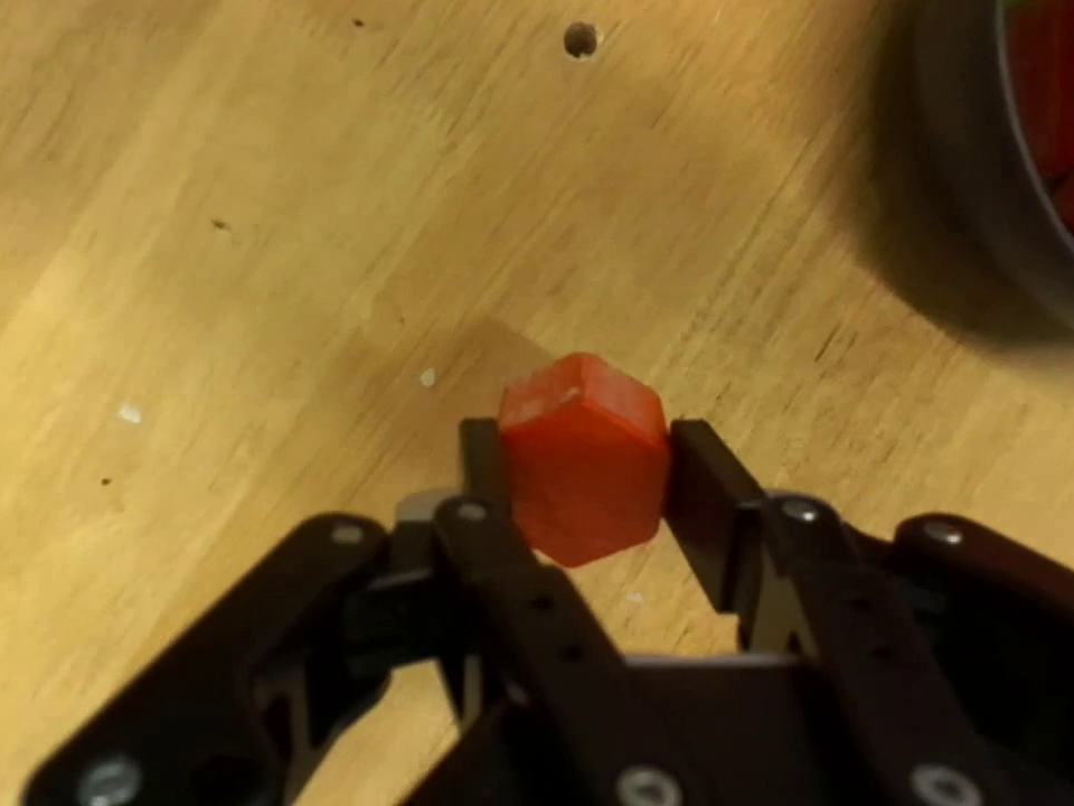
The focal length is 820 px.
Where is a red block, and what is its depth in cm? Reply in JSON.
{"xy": [584, 494], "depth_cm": 16.9}
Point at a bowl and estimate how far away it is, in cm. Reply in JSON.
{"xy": [976, 190], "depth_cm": 19.5}
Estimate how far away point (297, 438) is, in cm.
23.0
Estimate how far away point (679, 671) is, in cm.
9.5
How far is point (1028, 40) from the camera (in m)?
0.21
